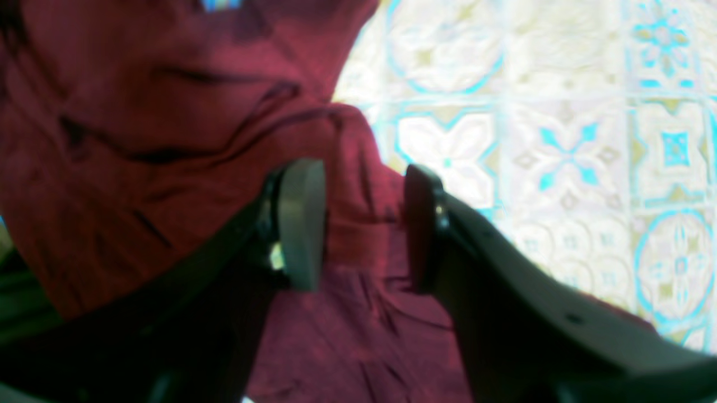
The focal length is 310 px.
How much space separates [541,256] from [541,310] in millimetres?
186

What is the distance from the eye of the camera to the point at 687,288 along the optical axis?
0.724 ft

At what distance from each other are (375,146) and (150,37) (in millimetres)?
154

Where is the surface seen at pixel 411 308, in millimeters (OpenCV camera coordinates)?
(34, 67, 195)

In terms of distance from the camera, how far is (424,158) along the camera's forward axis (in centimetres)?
20.8

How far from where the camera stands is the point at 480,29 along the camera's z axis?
212mm

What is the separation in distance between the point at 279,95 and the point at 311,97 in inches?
0.79

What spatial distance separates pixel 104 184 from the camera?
7.32 inches

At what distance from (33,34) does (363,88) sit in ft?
0.659

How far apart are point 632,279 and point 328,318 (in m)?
0.217

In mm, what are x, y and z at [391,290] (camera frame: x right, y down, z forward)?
(21, 56, 194)

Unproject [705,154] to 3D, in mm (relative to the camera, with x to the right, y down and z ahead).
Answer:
(261, -36, 226)

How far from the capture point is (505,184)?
21.2 cm

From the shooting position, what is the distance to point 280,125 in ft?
0.645

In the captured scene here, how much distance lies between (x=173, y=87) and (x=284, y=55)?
7.2cm

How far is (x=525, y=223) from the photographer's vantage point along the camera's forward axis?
0.213m

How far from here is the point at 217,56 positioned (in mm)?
192

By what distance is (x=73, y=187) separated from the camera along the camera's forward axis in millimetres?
184
